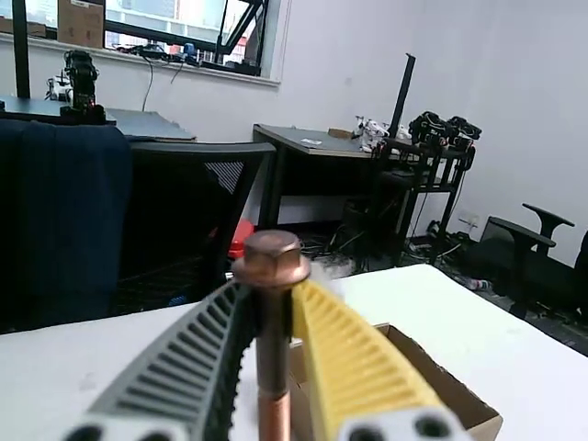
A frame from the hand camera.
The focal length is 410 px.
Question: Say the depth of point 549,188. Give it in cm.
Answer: 222.5 centimeters.

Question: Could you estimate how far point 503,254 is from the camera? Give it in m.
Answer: 1.945 meters.

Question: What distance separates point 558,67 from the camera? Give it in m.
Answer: 2.145 meters.

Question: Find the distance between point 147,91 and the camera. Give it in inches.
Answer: 78.3 inches.

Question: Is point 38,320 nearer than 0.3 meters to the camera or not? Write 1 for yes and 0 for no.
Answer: 0

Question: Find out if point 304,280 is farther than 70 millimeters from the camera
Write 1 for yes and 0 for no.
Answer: 1

